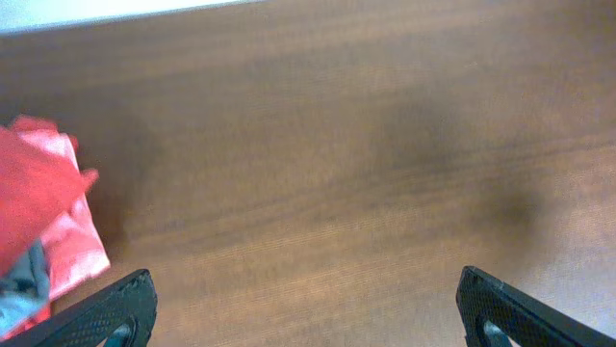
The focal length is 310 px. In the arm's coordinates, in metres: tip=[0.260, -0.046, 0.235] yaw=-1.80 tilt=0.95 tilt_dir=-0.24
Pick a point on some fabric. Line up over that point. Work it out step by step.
Fabric: pixel (24, 283)
Spot straight below the gripper: (304, 323)
Error right in the image ≈ -0.241 m
Error up in the image ≈ 0.027 m
Image right, in the arm's axes = (cos(yaw), sin(yaw)) = (cos(-1.80), sin(-1.80)) = (-0.227, -0.974)
Image up, in the arm's axes = (-sin(yaw), cos(yaw)) = (0.974, -0.227)
Move = error right * image right + error up * image up = -0.241 * (-0.227, -0.974) + 0.027 * (0.974, -0.227) = (0.081, 0.229) m
Target = tip + move = (0.260, -0.046) + (0.081, 0.229) = (0.341, 0.183) m
Distance to move = sqrt(0.081^2 + 0.229^2) = 0.243 m
Already lined up (within 0.02 m)? 0.243 >= 0.02, so no
